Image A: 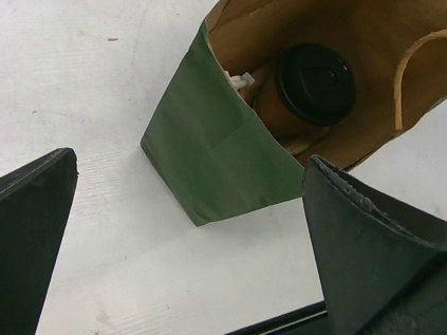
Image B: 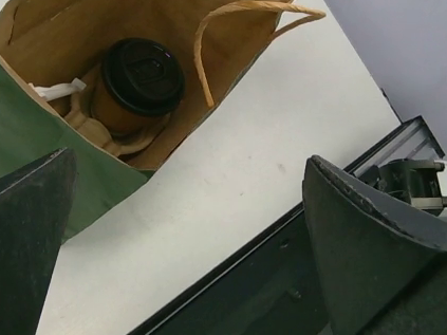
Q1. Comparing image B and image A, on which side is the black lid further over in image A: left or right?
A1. right

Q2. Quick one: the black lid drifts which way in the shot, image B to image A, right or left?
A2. right

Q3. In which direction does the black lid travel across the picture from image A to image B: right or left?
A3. left

